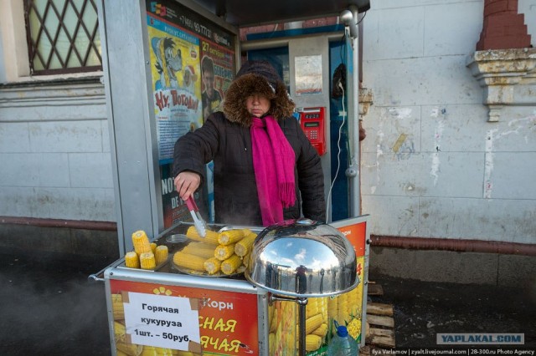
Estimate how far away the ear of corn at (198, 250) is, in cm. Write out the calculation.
Edges: (182, 249), (214, 255)
Physical size ~ 13.4 cm
Size in pixels = sqrt((214 - 182)**2 + (255 - 249)**2) = 33 px
Focal length ~ 390 px
Distance from the camera = focal length * physical size / size in pixels = 390 * 13.4 / 33 = 158.4 cm
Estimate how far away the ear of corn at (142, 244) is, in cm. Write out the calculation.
Edges: (137, 230), (145, 252)
Physical size ~ 9.9 cm
Size in pixels = sqrt((145 - 137)**2 + (252 - 230)**2) = 23 px
Distance from the camera = focal length * physical size / size in pixels = 390 * 9.9 / 23 = 167.9 cm
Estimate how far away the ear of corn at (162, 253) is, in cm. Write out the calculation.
Edges: (161, 244), (161, 263)
Physical size ~ 8.0 cm
Size in pixels = 263 - 244 = 19 px
Distance from the camera = focal length * physical size / size in pixels = 390 * 8.0 / 19 = 164.2 cm
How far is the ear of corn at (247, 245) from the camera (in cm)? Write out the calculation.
Edges: (234, 253), (257, 235)
Physical size ~ 11.1 cm
Size in pixels = sqrt((257 - 234)**2 + (253 - 235)**2) = 29 px
Distance from the camera = focal length * physical size / size in pixels = 390 * 11.1 / 29 = 149.3 cm
